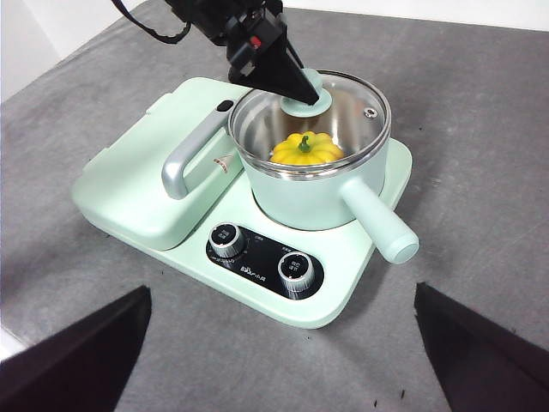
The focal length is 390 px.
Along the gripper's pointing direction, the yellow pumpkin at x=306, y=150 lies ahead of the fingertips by 11.2 inches.
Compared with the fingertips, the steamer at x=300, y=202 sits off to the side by 0.7 inches right.
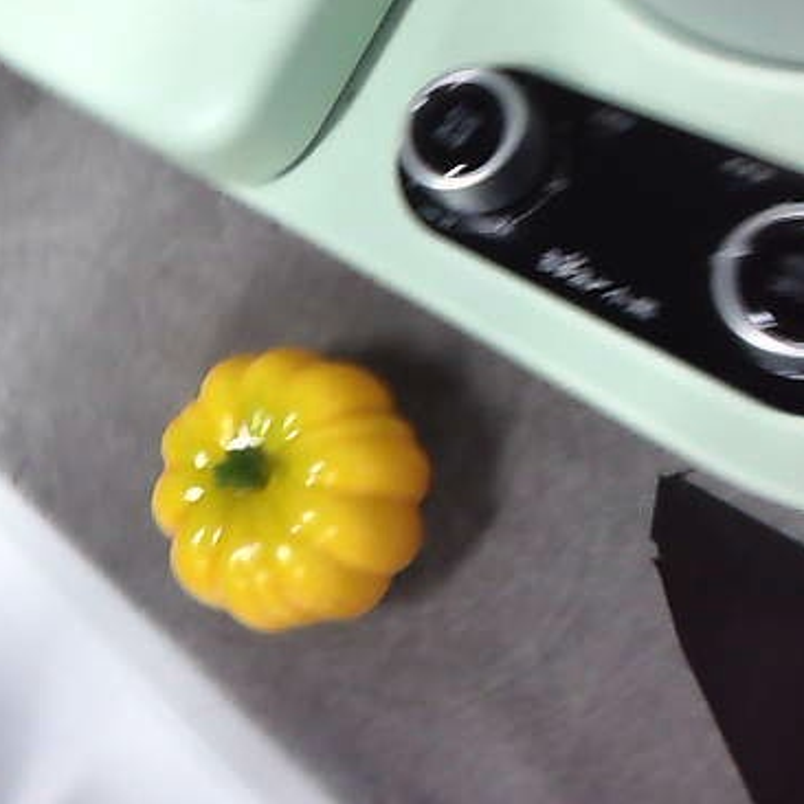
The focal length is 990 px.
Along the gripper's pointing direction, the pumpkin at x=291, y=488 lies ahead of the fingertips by 5.0 inches.
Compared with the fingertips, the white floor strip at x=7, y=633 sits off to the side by 4.1 inches left.
